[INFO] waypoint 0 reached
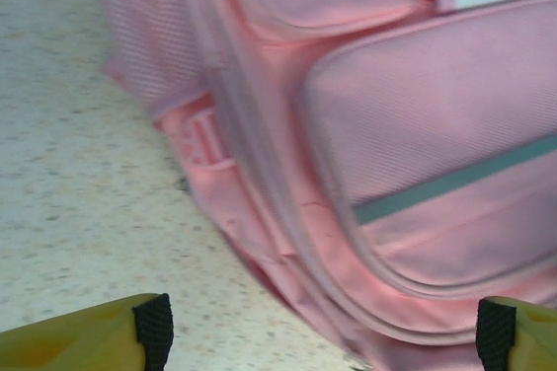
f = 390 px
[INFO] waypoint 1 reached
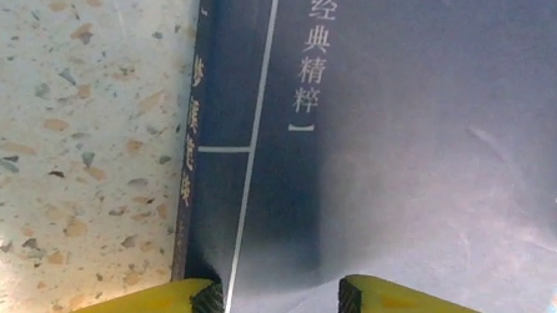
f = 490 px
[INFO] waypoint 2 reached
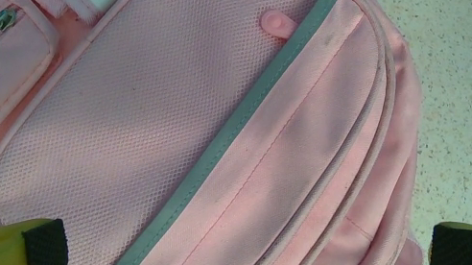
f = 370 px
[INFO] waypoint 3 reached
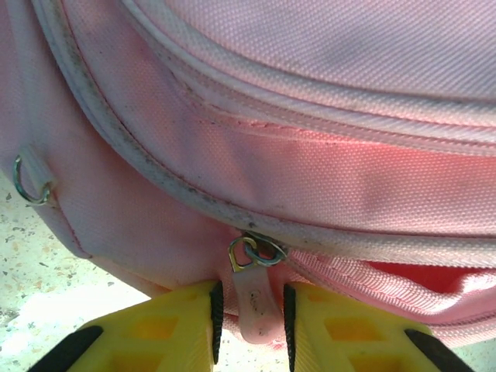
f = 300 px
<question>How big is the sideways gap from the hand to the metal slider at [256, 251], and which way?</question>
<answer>right 0.1 centimetres</answer>
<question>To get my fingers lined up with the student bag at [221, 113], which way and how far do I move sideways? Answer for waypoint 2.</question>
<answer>left 1.3 centimetres</answer>
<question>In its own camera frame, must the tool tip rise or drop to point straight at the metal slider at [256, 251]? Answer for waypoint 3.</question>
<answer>up</answer>
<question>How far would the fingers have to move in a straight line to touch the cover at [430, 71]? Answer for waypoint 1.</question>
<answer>5.1 centimetres</answer>
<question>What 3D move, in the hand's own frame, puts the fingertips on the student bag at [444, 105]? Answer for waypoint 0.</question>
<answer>right 6.8 centimetres, up 1.0 centimetres and forward 14.3 centimetres</answer>
